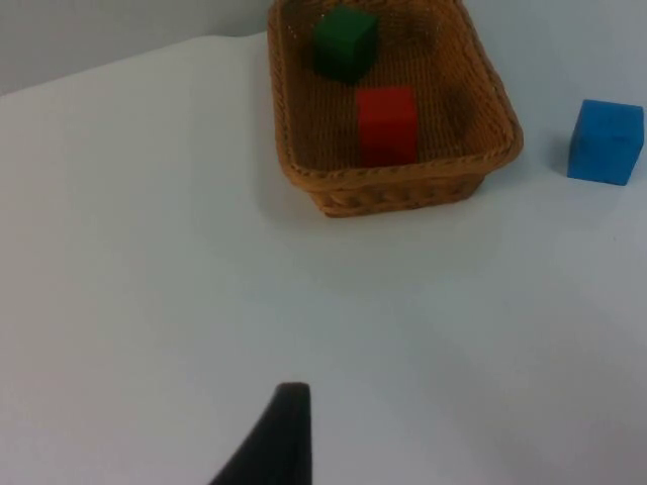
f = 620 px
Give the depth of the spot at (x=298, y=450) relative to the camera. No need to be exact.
0.09 meters
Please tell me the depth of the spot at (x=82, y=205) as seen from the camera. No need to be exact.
0.56 meters
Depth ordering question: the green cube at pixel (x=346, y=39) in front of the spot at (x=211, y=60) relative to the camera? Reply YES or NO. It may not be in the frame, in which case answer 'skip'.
YES
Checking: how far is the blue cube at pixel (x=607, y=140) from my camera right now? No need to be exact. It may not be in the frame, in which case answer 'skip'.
0.51 meters
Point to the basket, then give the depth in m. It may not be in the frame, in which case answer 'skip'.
(x=501, y=122), 0.51 meters
